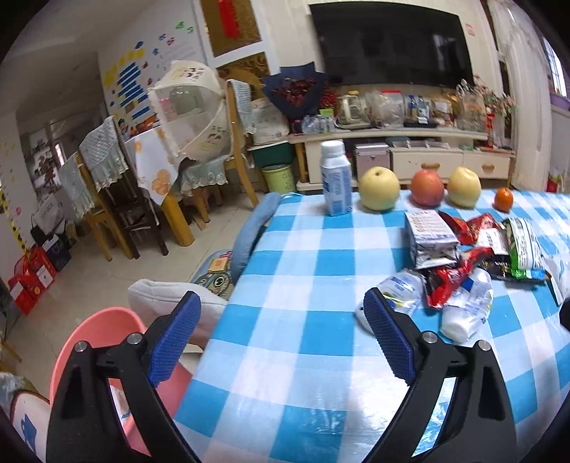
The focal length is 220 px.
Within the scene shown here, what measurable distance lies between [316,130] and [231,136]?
1.700ft

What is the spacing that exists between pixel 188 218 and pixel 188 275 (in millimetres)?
673

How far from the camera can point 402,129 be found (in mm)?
1094

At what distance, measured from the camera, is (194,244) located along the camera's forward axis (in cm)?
134.0

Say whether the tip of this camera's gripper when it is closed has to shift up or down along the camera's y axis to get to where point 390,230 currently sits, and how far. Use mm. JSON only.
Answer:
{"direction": "up", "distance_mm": 38}

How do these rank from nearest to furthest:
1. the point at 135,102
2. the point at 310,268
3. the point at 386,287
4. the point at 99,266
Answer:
the point at 386,287 → the point at 310,268 → the point at 99,266 → the point at 135,102

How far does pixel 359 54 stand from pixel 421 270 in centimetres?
157.3

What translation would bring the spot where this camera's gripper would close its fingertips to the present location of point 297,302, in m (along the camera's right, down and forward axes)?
(0.019, 0.050, 0.123)

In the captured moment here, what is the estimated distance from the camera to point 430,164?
1.130 meters

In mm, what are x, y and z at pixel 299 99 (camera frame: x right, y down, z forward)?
(108, -823, 1172)

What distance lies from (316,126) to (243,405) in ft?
4.424

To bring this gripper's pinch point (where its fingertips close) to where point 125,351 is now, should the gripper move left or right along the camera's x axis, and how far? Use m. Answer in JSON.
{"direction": "left", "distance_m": 0.056}

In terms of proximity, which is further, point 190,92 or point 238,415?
point 190,92

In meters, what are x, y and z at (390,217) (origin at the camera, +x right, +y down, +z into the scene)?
(0.198, -0.029, 0.362)

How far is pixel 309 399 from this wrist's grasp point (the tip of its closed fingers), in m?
0.118

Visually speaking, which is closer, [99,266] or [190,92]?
[190,92]

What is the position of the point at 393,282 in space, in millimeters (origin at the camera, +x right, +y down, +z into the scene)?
(126, 57, 218)

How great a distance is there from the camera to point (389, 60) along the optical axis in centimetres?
102.3

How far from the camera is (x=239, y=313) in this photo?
0.841 feet

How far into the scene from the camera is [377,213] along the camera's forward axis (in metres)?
0.381

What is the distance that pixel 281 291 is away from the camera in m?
0.274

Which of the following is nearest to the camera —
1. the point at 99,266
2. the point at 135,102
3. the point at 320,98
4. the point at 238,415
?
the point at 238,415

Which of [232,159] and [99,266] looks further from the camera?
[99,266]

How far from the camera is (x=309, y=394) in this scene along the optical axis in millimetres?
156

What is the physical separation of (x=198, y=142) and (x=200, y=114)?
336 millimetres

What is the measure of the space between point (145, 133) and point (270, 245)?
109.7 cm

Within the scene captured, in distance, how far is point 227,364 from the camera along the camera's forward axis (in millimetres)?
196
